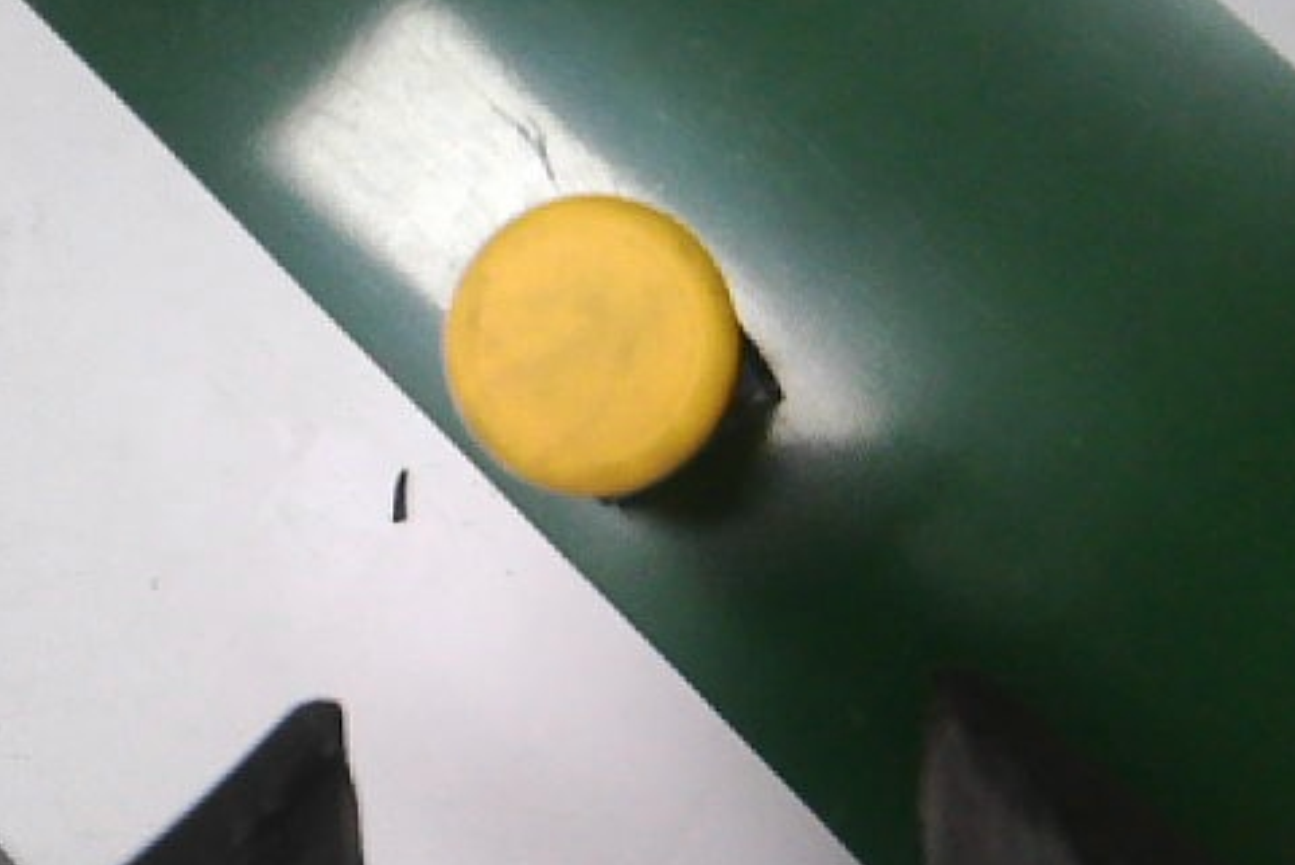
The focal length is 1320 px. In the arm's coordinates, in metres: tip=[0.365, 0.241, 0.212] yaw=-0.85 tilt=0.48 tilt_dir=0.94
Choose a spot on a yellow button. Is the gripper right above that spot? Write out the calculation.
Yellow button: pixel (590, 332)
Spot straight below the gripper: (731, 678)
Error right in the image ≈ -0.005 m
Error up in the image ≈ 0.040 m
Image right, in the arm's axes = (cos(yaw), sin(yaw)) = (cos(-0.85), sin(-0.85)) = (0.660, -0.751)
Image up, in the arm's axes = (-sin(yaw), cos(yaw)) = (0.751, 0.660)
Move = error right × image right + error up × image up = -0.005 × (0.660, -0.751) + 0.040 × (0.751, 0.660) = (0.027, 0.030) m
Goal = tip + move = (0.365, 0.241) + (0.027, 0.030) = (0.392, 0.271) m
Distance to move = √(0.027² + 0.030²) = 0.040 m
Lined up (within 0.02 m)? 0.040 ≥ 0.02, so no
